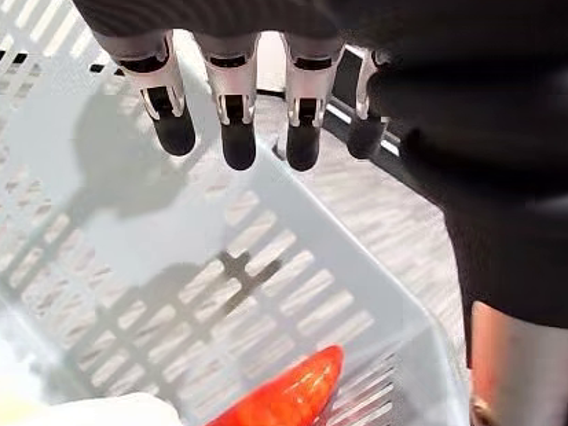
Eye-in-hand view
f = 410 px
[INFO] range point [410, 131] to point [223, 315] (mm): 182
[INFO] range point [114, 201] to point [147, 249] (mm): 34
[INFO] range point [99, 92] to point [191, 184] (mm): 73
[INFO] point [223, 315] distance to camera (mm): 226
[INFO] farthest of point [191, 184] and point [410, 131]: point [191, 184]
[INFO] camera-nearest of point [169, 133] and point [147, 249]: point [169, 133]
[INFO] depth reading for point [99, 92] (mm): 240
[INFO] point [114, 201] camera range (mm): 240
